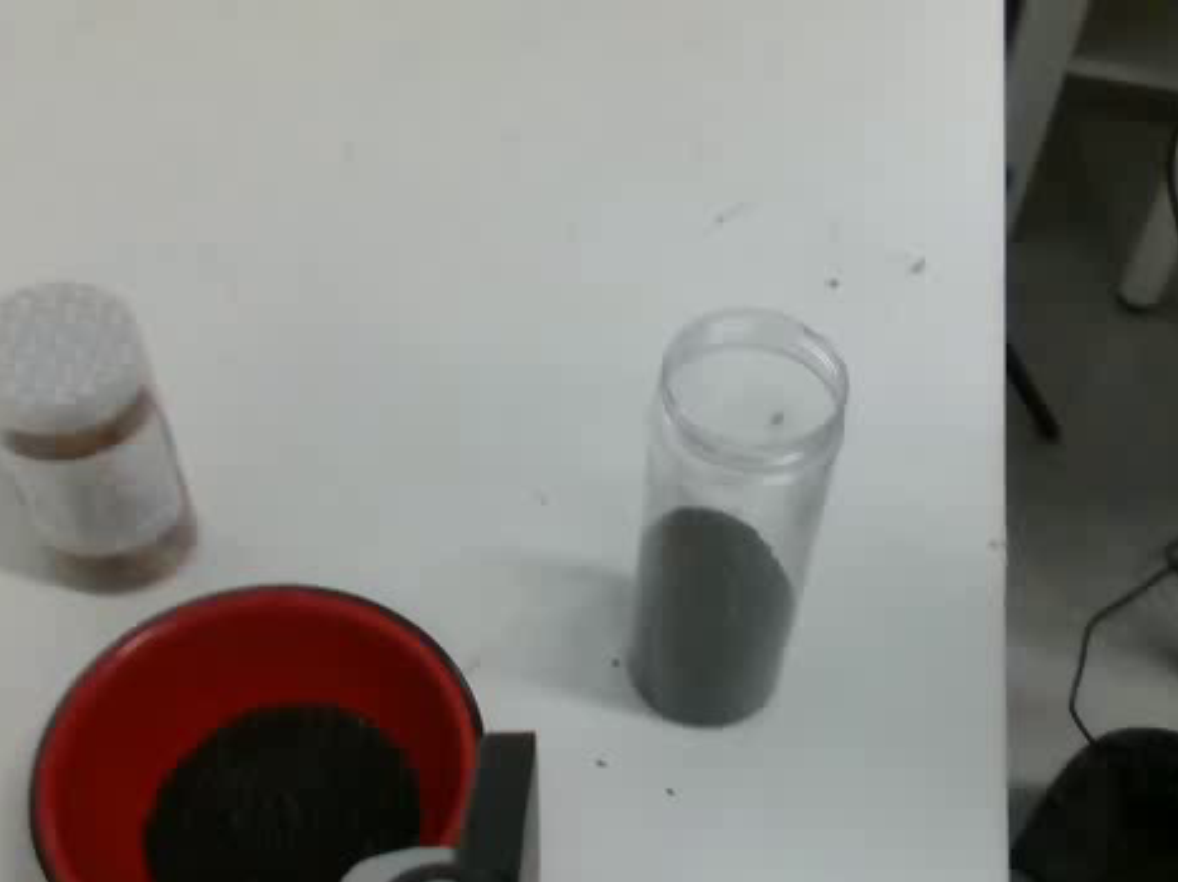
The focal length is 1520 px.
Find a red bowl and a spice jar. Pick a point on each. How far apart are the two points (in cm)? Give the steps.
Red bowl: at (226, 655), depth ≈ 58.5 cm
Spice jar: at (56, 365), depth ≈ 56.3 cm
Gap across the image ≈ 12.1 cm
Depth gap = 58.5 − 56.3 = 2.2 cm
Straight-line distance = √(gap across the image² + depth gap²) = √(12.1² + 2.2²) = 12.3 cm
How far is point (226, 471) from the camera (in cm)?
68.9
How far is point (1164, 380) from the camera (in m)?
1.48
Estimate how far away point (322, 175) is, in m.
0.80
